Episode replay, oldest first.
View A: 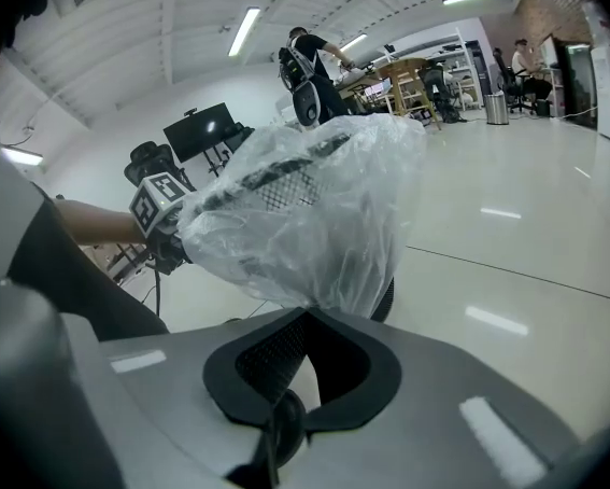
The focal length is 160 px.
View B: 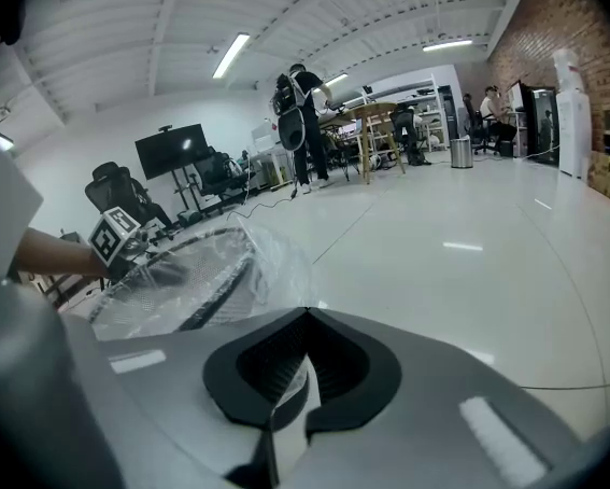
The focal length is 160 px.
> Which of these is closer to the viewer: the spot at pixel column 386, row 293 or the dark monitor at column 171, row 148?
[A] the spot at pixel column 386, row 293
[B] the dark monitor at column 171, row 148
[A]
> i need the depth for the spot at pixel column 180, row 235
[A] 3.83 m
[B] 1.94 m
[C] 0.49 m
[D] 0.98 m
[B]
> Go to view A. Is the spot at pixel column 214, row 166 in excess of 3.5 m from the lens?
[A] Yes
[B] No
[B]
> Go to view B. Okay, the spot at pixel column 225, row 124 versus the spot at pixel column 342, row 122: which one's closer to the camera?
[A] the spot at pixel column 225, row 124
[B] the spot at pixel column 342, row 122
[B]
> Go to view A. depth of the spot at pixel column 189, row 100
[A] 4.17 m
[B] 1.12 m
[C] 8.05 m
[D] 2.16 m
[D]
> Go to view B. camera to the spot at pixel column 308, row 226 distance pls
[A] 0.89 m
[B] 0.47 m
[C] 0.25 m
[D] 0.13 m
[A]
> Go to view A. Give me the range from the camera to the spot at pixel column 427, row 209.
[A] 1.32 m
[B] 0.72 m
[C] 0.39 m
[C]
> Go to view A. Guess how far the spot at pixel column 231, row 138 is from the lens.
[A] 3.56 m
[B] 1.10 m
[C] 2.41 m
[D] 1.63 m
[C]
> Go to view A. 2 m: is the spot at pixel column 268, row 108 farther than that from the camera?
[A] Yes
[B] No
[A]
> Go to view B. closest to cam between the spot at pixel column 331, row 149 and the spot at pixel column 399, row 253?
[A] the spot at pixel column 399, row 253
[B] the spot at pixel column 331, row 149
[A]
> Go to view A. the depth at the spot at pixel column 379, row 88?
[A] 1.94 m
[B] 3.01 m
[B]
